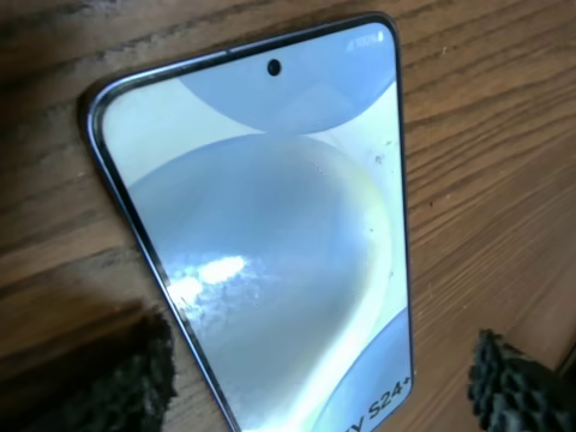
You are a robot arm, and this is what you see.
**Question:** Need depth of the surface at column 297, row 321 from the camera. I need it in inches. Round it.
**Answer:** approximately 4 inches

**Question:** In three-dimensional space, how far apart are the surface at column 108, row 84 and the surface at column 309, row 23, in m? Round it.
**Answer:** approximately 0.05 meters

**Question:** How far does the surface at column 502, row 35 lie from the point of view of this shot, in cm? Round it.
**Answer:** approximately 14 centimeters

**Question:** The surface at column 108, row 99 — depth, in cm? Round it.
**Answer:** approximately 7 centimeters

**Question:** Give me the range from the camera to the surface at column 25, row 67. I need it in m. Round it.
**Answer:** approximately 0.07 meters

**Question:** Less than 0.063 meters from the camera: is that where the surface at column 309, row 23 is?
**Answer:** no

